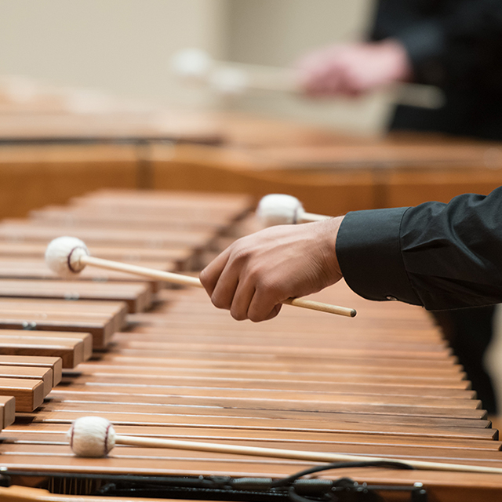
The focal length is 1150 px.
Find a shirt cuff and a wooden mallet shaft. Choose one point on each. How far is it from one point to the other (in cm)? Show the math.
Shirt cuff: at (374, 256), depth ≈ 105.2 cm
Wooden mallet shaft: at (197, 284), depth ≈ 112.7 cm
Difference across the image ≈ 16.8 cm
Depth difference = 112.7 - 105.2 = 7.5 cm
Total distance = sqrt(difference across the image^2 + depth difference^2) = sqrt(16.8^2 + 7.5^2) = 18.4 cm
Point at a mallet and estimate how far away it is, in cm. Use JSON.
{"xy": [78, 258], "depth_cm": 117.0}
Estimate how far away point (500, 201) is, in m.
1.020
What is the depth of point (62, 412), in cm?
104.2
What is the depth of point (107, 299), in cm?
127.9
